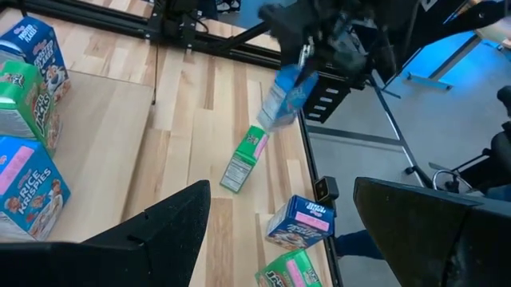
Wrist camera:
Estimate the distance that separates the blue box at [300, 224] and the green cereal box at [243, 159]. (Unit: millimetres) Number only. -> 136
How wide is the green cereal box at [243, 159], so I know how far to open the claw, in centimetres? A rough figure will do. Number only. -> 4
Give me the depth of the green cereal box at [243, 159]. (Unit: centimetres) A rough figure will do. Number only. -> 43
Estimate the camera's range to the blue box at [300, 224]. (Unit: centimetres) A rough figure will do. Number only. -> 40
